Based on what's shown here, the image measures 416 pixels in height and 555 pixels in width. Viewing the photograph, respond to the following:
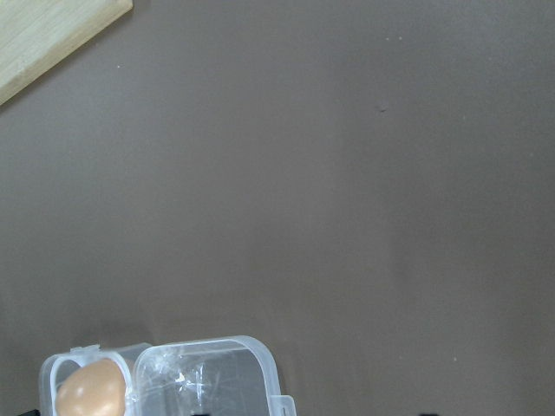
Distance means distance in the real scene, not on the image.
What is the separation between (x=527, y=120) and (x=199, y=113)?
0.209 meters

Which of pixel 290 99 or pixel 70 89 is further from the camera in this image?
pixel 70 89

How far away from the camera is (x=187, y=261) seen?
29.7cm

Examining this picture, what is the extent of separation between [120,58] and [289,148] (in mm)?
190

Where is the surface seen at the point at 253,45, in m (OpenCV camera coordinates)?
(-0.017, -0.112, 0.278)

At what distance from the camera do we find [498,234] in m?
0.200

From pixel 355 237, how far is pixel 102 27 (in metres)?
0.295

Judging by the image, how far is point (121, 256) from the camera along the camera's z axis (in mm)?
332

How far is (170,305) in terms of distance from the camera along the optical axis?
0.303 m

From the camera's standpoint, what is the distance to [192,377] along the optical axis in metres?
0.277

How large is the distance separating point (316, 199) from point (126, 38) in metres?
0.229

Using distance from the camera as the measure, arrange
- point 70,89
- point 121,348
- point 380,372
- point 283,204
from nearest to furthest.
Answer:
point 380,372 < point 283,204 < point 121,348 < point 70,89

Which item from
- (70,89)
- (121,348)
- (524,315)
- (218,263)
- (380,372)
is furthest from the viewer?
(70,89)

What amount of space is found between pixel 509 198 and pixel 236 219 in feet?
0.540

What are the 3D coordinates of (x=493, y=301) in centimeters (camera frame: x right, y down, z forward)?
(10.7, 4.7, 19.9)

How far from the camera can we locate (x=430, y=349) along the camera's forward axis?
8.35 inches

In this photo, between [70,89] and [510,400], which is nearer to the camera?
[510,400]

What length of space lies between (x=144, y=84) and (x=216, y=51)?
7.5cm

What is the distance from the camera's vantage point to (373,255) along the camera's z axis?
0.230 m

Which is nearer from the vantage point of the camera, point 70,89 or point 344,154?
point 344,154

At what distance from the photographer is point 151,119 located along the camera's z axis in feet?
1.060

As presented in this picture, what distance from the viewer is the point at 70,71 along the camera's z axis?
380mm

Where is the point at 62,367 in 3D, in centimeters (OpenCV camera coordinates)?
(-16.9, 12.5, 31.2)
